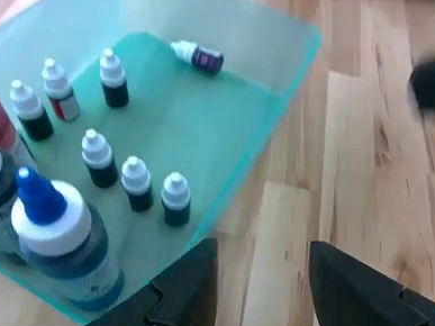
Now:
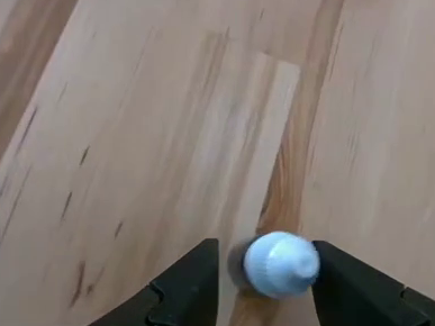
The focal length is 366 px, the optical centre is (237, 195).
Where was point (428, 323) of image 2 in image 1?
on the gripper
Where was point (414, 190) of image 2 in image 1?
out of view
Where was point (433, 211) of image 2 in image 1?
out of view
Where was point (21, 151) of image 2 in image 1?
out of view
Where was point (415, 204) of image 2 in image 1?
out of view
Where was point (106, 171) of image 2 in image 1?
out of view
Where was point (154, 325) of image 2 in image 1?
on the gripper
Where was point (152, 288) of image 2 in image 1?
on the gripper
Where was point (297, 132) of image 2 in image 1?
out of view
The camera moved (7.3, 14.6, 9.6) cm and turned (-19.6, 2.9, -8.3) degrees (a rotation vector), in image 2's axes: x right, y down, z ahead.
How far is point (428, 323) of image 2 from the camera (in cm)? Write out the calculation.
Same point in image 1: it moves with the camera, so can't triangulate
Depth by eye: about 6.1 cm
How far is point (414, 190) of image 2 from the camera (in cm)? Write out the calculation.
Same point in image 1: out of view, so can't triangulate
Depth by eye: about 15.6 cm
